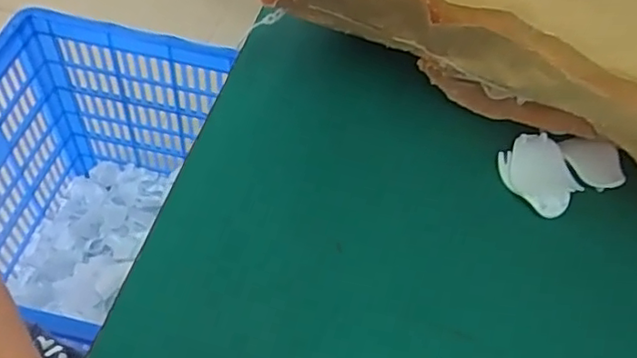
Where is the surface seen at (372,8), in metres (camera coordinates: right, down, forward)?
(0.032, -0.102, 0.364)

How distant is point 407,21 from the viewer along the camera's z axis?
366 mm

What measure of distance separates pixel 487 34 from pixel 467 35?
0.041ft

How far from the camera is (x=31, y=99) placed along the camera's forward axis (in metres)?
0.966

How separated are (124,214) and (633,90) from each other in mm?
921

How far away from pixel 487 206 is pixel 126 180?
2.855 ft

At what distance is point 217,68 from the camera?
2.948ft

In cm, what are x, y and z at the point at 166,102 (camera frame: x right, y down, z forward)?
(-24.8, -12.6, 99.3)

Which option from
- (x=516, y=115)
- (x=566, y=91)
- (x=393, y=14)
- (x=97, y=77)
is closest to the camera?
(x=566, y=91)

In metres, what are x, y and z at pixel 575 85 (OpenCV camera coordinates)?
(0.134, -0.049, 0.318)

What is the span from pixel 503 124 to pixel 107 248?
2.585 feet

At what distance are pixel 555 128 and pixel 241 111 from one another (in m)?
0.214

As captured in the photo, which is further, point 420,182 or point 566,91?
point 420,182

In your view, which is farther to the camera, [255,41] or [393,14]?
[255,41]

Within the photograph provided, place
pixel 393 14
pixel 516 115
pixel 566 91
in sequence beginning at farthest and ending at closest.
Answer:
pixel 516 115
pixel 393 14
pixel 566 91

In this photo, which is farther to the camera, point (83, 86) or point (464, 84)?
point (83, 86)

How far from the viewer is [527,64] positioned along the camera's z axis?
1.087ft

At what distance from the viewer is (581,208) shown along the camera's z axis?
14.45 inches

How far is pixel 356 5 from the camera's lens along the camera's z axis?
0.368m

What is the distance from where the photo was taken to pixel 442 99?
39.7 centimetres

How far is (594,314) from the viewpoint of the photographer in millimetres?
371

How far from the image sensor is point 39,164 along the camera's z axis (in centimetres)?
106.5

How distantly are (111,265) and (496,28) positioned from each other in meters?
0.758
